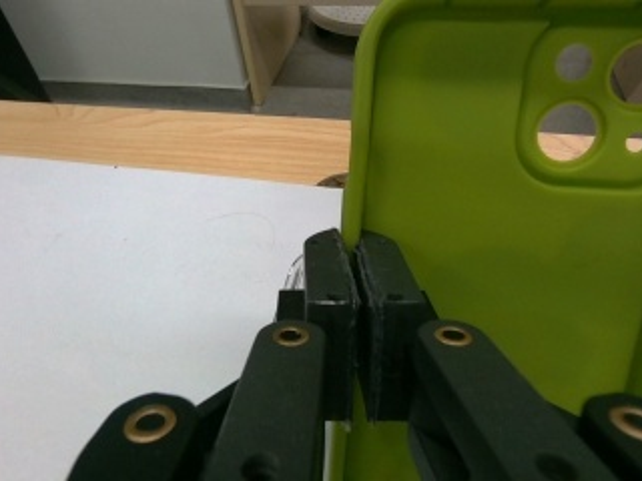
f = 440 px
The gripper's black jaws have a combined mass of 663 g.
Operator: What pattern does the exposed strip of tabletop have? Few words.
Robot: Light wood grain
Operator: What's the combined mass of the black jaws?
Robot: The black jaws have a combined mass of 663 g.
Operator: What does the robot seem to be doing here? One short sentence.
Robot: The gripper is holding a green phone case by its edge, apparently to pick it up or move it.
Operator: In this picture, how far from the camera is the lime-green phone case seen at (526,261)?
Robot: about 100 mm
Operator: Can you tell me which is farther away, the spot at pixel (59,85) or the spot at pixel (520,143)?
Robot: the spot at pixel (59,85)
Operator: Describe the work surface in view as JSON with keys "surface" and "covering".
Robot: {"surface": "light wood-look tabletop", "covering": "white sheet"}
